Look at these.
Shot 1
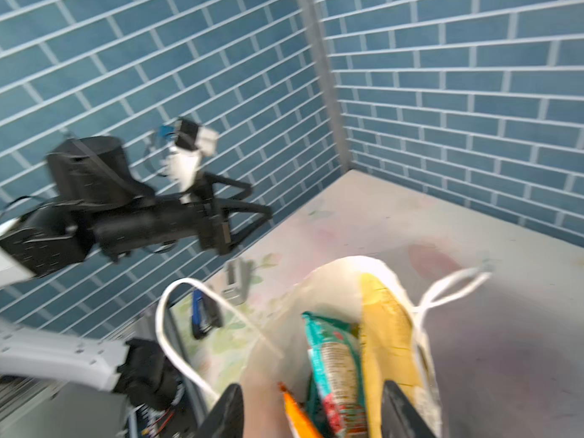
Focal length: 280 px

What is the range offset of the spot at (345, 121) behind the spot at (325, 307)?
59.6 cm
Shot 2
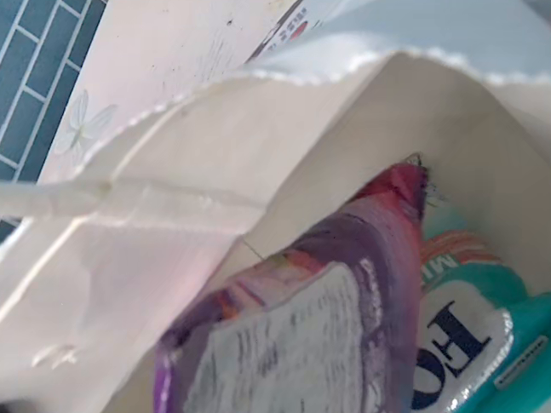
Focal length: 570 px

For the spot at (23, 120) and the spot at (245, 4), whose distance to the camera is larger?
the spot at (23, 120)
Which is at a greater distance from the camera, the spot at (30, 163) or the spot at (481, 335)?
the spot at (30, 163)
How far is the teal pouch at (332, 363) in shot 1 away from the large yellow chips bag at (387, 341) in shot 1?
6.3 cm
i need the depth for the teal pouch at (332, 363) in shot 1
29.3 cm
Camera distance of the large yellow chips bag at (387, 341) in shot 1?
27.3 cm
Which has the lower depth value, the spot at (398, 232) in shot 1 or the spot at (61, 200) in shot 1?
the spot at (61, 200) in shot 1
